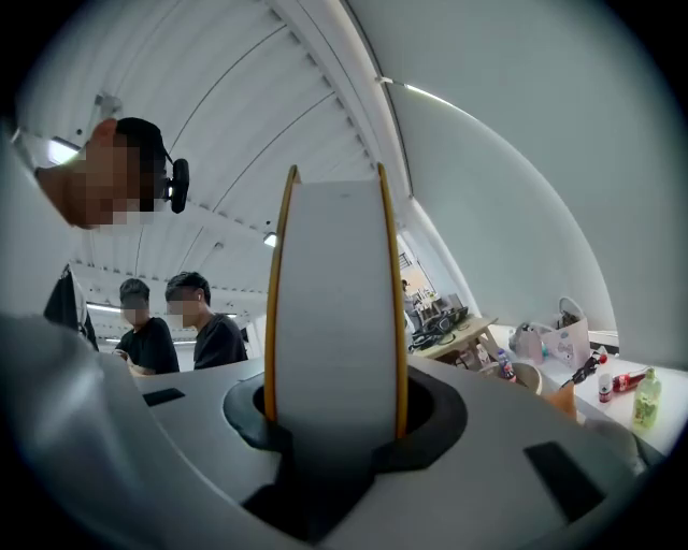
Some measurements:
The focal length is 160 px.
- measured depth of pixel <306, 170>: 1.61 metres
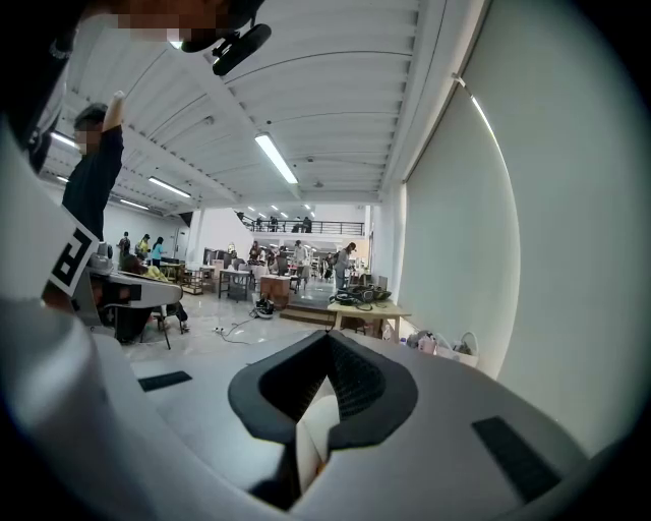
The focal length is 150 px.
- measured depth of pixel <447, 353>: 0.77 metres
